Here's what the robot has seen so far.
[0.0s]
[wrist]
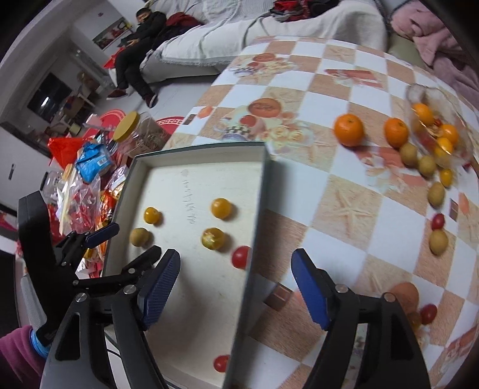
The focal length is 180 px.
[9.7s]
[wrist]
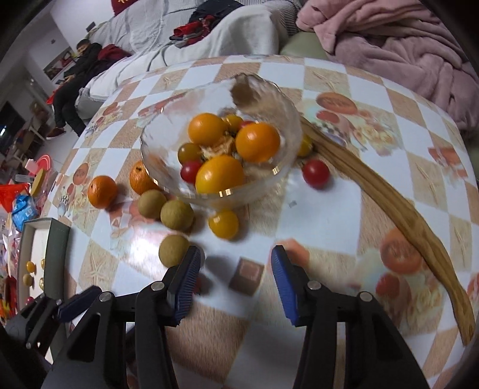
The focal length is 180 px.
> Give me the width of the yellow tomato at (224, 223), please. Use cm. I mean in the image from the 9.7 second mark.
2.1 cm
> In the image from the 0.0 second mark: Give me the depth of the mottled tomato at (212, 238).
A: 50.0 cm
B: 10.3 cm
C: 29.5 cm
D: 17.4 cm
D: 17.4 cm
